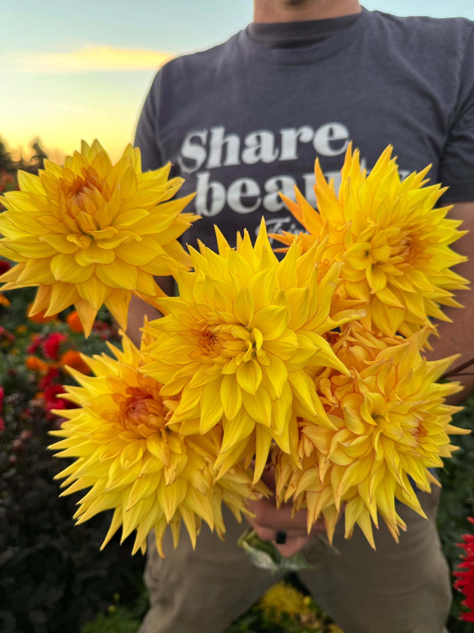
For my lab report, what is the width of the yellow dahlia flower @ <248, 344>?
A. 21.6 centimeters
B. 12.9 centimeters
A.
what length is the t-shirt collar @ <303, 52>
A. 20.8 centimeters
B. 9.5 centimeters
A.
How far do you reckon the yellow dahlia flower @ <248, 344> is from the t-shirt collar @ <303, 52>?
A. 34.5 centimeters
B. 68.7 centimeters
B.
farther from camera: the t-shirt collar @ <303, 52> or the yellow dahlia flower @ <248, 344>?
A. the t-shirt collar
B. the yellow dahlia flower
A.
